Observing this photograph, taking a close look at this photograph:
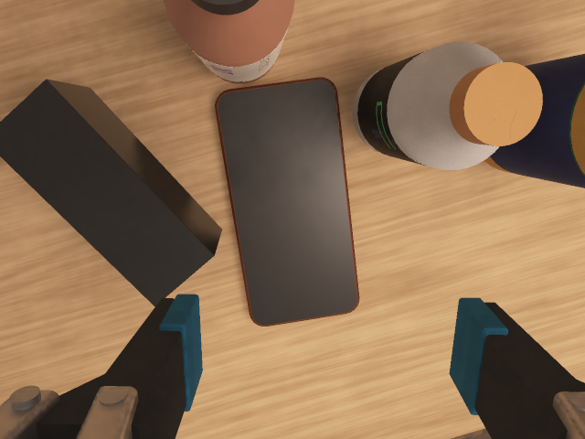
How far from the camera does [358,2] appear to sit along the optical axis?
0.909 feet

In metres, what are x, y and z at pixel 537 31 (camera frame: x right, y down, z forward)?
(0.158, -0.121, 0.290)

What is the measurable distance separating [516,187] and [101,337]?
30.4 cm

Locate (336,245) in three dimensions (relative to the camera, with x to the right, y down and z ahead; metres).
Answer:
(0.030, 0.017, 0.301)

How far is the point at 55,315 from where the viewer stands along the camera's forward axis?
30.4cm

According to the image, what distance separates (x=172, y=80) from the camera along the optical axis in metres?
0.278

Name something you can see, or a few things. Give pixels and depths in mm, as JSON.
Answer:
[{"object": "phone", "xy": [290, 199], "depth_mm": 292}, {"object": "bottle", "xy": [233, 34], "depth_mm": 157}, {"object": "block", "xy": [108, 187], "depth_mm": 230}]

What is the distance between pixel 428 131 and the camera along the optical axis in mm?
192

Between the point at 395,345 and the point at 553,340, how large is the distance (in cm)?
12.2

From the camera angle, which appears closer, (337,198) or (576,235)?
(337,198)

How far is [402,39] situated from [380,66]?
0.068 feet

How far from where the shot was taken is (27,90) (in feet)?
0.894

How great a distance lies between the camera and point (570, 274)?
1.078 feet

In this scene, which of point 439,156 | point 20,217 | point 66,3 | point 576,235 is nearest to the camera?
point 439,156

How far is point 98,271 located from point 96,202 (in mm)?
86

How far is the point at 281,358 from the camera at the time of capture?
32.4 centimetres

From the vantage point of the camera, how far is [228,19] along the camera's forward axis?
0.149m

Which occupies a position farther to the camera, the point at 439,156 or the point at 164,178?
the point at 164,178
